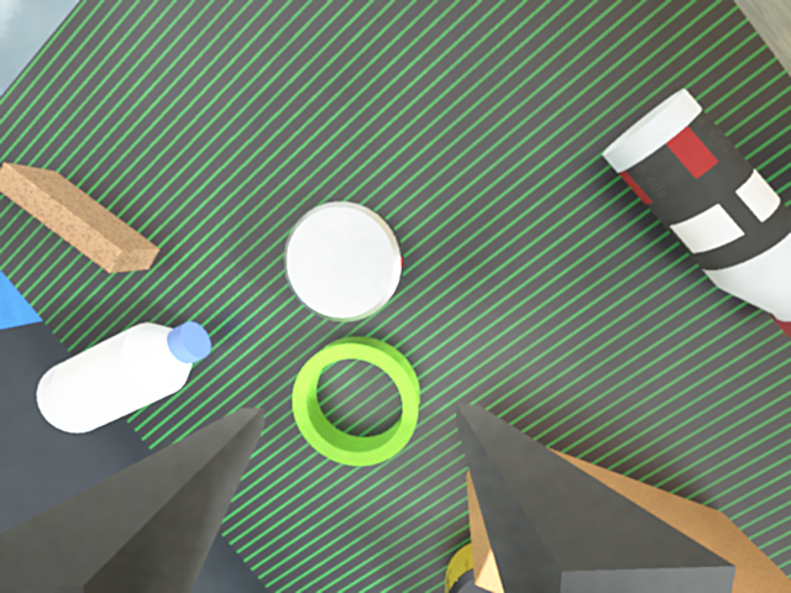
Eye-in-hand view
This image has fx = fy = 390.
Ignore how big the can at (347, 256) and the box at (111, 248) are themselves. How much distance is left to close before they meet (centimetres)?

12.1cm

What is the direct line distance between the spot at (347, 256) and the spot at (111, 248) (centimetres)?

17.7cm

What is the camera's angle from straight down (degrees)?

11 degrees

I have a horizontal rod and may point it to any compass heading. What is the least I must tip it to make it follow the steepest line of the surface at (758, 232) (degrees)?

9 degrees

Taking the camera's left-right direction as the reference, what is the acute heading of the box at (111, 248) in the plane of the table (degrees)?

36 degrees

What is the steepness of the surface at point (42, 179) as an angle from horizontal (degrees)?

90 degrees

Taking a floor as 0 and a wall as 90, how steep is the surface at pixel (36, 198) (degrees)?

1 degree

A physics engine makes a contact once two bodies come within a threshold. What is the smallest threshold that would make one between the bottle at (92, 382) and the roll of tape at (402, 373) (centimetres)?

7.3cm

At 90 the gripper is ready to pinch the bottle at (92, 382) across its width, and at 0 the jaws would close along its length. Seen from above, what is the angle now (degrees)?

25 degrees

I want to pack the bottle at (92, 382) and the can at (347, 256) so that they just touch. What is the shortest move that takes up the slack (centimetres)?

8.8cm

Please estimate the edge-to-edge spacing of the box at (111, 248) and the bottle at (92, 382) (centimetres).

4.3cm

